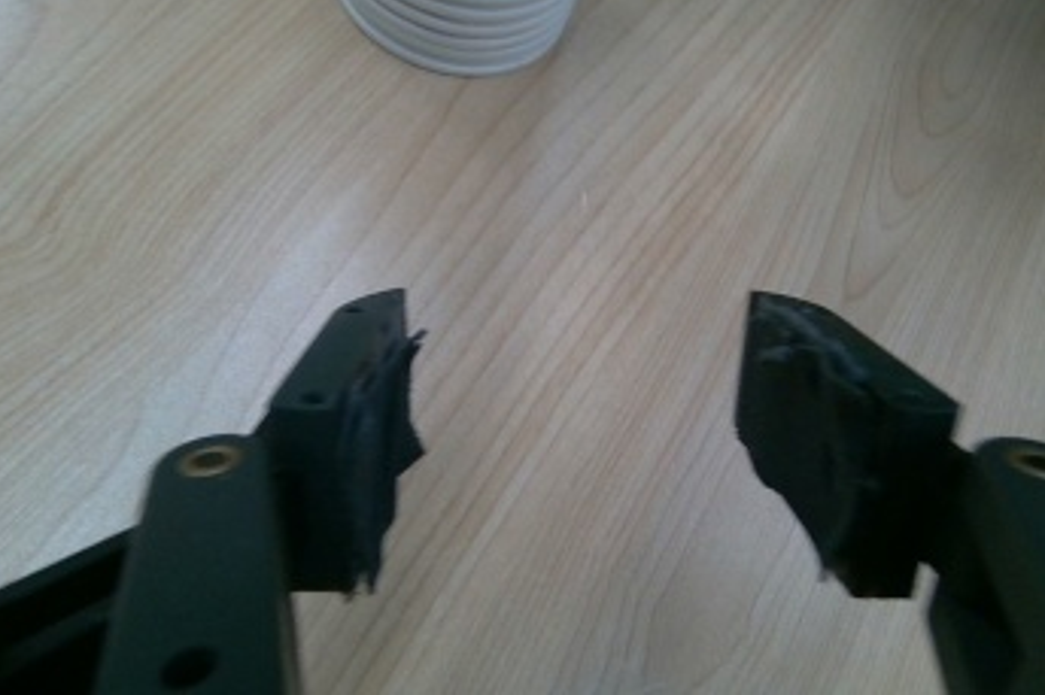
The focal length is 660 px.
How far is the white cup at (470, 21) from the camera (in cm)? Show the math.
Actual size ~ 5.8 cm
Edge pixels: (356, 21), (566, 21)
Size in pixels = 566 - 356 = 210 px
Depth = focal length * actual size / size in pixels = 660 * 5.8 / 210 = 18.2 cm
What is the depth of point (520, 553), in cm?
14.9
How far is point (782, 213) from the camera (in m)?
0.195
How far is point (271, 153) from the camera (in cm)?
16.8
